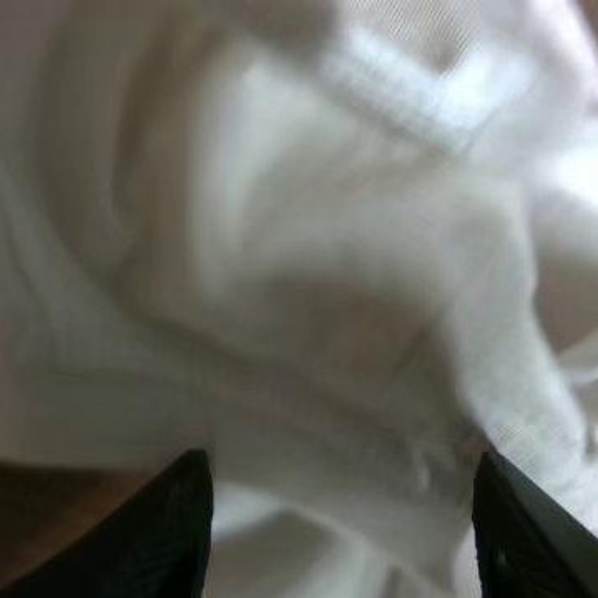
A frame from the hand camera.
Going by the hand-eye camera, the hand must shift toward the white cloth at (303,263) up.
In the pointing direction, the distance still to close between the jaws and the white cloth is 1 cm.
